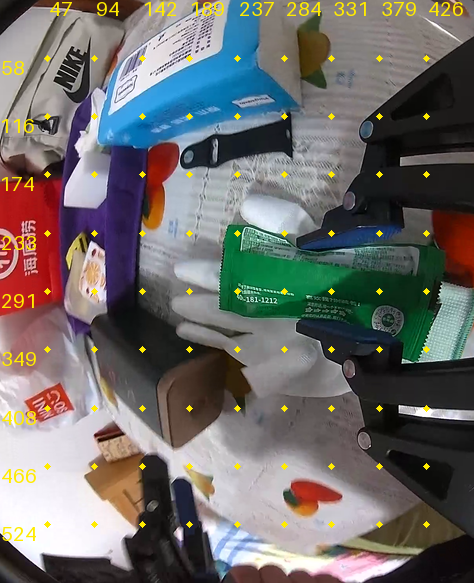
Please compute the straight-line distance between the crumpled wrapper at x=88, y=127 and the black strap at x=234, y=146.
About 209 millimeters.
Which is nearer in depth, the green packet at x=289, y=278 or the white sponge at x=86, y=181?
The green packet.
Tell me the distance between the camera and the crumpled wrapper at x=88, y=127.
About 199 millimeters.
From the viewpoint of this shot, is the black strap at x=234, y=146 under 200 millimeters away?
Yes.
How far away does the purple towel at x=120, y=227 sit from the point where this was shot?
About 200 millimeters.
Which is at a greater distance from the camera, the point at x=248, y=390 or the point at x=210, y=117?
The point at x=248, y=390.
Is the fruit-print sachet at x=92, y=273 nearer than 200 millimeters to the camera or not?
No.
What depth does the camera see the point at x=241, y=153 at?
About 143 millimeters.
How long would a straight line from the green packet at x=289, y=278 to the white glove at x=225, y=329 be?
About 63 millimeters.
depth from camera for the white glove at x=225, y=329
About 163 millimeters.
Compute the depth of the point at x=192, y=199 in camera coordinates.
About 176 millimeters.
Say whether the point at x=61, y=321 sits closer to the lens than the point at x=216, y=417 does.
No.
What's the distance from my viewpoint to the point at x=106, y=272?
About 206 millimeters.
